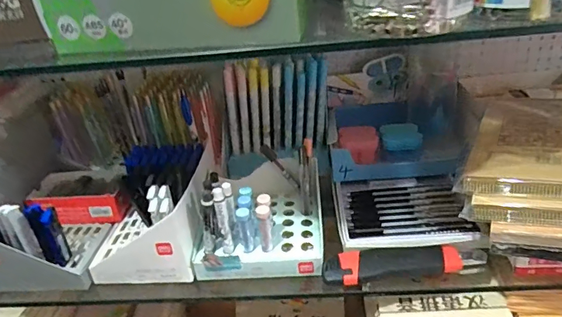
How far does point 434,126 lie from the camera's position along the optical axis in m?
0.60

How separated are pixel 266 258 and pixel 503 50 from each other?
44.8cm

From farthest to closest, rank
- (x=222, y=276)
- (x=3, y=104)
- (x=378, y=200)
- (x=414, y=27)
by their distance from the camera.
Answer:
(x=3, y=104) → (x=378, y=200) → (x=222, y=276) → (x=414, y=27)

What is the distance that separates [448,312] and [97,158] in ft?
1.59

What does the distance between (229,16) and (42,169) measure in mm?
467

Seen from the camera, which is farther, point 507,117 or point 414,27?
point 507,117

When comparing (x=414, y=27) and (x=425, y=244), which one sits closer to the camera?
(x=414, y=27)

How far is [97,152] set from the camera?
601 mm

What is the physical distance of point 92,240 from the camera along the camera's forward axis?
0.51 metres

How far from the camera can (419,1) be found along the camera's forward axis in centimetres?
30.9

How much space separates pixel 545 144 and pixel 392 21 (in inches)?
8.90

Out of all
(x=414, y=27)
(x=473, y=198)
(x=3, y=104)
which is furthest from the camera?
(x=3, y=104)

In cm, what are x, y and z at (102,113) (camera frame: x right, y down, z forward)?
(-23.6, -6.0, 56.9)

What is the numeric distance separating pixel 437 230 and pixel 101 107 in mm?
440

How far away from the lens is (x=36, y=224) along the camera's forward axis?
0.44 metres

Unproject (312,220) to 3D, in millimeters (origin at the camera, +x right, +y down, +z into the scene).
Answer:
(36, 70, 490)

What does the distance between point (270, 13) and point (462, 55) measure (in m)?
0.40

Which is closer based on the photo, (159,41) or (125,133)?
(159,41)

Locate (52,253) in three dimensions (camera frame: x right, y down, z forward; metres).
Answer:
(-0.242, 0.101, 0.457)

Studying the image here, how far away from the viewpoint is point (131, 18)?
0.32m

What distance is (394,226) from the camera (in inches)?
19.55

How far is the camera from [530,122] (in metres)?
0.46

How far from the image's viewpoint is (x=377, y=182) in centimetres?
58.1
